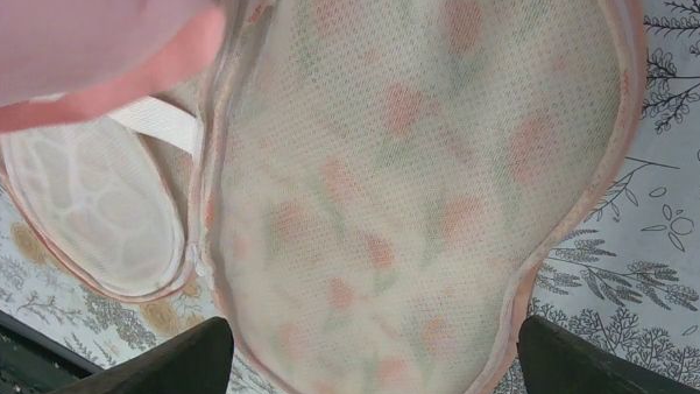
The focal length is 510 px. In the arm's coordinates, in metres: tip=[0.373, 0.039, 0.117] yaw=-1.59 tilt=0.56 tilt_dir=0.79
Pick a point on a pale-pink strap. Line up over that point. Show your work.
Pale-pink strap: at (185, 55)
Spot straight below the gripper: (476, 198)
Error right in the image ~ -0.142 m
Error up in the image ~ 0.062 m
Image right, in the arm's axes = (cos(yaw), sin(yaw)) = (cos(-1.59), sin(-1.59)) = (-0.019, -1.000)
Image up, in the arm's axes = (-sin(yaw), cos(yaw)) = (1.000, -0.019)
Move = error right * image right + error up * image up = -0.142 * (-0.019, -1.000) + 0.062 * (1.000, -0.019) = (0.065, 0.141) m
Goal = tip + move = (0.373, 0.039) + (0.065, 0.141) = (0.438, 0.180) m
Length of the move = sqrt(0.065**2 + 0.141**2) = 0.155 m
Lined up already (within 0.02 m)? 0.155 >= 0.02, so no
